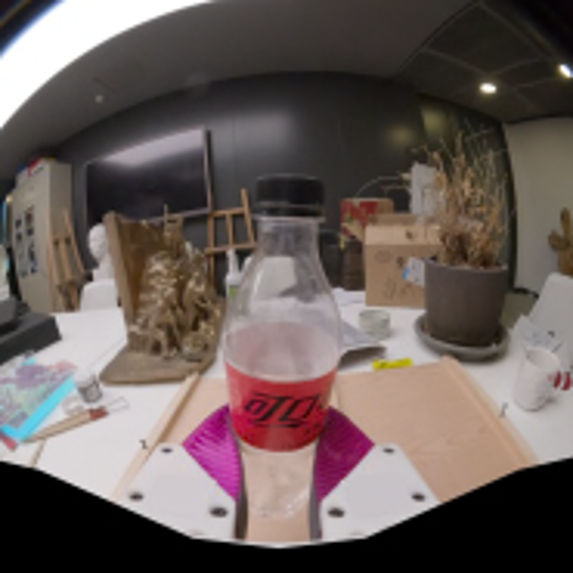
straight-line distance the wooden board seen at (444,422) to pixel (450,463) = 86 mm
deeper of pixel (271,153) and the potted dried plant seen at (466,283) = Pixel (271,153)
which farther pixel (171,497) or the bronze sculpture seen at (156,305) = The bronze sculpture seen at (156,305)
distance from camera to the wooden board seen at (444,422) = 323 mm
